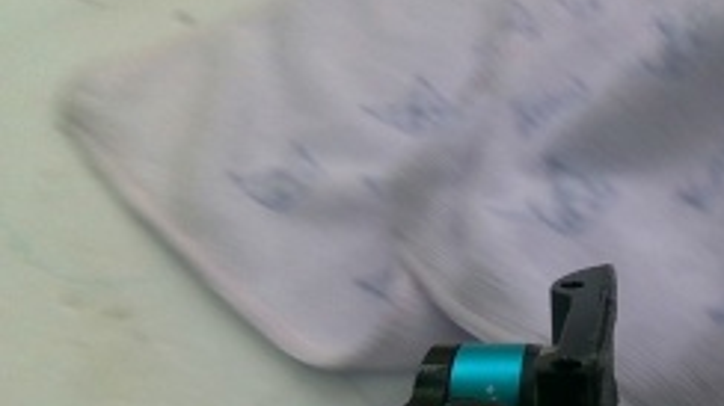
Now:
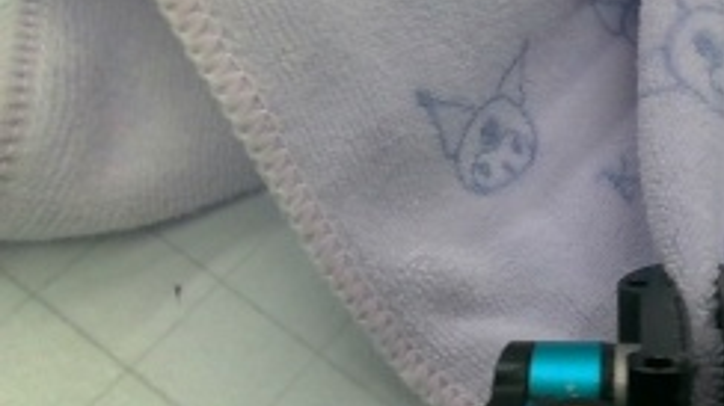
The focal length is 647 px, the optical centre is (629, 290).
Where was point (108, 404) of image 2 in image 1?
out of view
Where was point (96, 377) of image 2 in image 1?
out of view
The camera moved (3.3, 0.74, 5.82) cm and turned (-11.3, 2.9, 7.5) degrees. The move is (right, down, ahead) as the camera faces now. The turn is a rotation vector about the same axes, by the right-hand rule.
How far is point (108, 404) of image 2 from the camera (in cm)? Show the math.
In image 1: out of view, so can't triangulate
Depth ≈ 10.5 cm
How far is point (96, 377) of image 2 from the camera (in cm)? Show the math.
In image 1: out of view, so can't triangulate
Depth ≈ 10.7 cm
